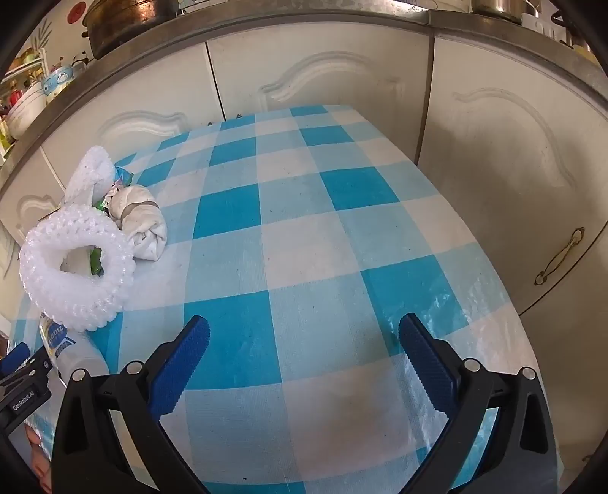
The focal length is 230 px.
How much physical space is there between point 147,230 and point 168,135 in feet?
0.979

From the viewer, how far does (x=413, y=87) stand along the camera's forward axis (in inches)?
13.88

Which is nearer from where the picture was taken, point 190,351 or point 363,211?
point 190,351

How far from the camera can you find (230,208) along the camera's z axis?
0.165 metres

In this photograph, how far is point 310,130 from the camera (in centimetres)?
23.7

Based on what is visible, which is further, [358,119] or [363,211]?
[358,119]

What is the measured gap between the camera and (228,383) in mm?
95

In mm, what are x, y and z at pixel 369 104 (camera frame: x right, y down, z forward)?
(124, -285, 377)

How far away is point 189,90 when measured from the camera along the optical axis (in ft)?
0.908

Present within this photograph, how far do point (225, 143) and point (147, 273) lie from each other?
6.79 inches

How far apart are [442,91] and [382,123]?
151mm

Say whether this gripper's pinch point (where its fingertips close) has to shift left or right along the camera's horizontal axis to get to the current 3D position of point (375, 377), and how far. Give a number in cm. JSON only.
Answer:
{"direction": "right", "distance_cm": 3.0}

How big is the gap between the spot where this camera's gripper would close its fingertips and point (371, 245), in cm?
5.5

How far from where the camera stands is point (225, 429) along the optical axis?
81 mm

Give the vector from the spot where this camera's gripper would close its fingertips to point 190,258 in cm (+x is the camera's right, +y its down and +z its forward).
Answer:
(-7.7, -3.2, 1.1)

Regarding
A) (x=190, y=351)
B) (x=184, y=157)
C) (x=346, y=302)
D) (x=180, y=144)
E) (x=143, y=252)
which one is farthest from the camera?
(x=180, y=144)

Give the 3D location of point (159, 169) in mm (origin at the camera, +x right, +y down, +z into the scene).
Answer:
(-171, -96, 223)

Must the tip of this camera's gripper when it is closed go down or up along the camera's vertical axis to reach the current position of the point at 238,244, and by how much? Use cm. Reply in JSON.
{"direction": "up", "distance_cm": 4.1}

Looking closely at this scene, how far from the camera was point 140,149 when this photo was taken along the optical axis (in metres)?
0.317

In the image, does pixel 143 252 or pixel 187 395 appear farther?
pixel 143 252

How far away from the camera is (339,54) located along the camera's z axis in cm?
28.8

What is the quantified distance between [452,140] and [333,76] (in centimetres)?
25.9

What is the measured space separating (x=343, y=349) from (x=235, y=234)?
0.098 m

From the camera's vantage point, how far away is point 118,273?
0.117m

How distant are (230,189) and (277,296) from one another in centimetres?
10.5

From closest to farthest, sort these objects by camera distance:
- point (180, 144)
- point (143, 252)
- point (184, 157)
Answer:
point (143, 252) < point (184, 157) < point (180, 144)

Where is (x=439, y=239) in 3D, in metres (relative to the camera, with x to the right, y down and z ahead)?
(0.085, -0.008, 0.132)
